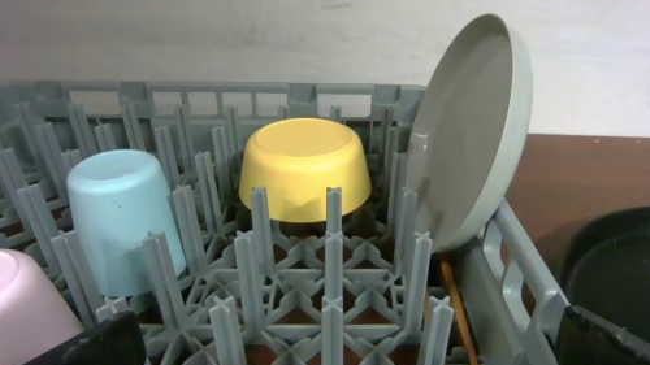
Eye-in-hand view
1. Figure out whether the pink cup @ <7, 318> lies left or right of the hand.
Confirmed: left.
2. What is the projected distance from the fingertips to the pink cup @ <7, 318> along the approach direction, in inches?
Around 2.4 inches forward.
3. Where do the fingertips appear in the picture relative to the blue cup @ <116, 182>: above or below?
In the picture, the fingertips are below the blue cup @ <116, 182>.
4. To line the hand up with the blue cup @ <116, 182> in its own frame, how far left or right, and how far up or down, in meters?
In the gripper frame, pointing the fingers straight at the blue cup @ <116, 182> calls for a shift of 0.147 meters to the left and 0.043 meters down.
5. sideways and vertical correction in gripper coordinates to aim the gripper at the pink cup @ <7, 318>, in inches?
The gripper should go 5.7 inches to the left and 2.3 inches down.
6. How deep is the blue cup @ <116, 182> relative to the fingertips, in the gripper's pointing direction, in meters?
0.163 meters ahead.
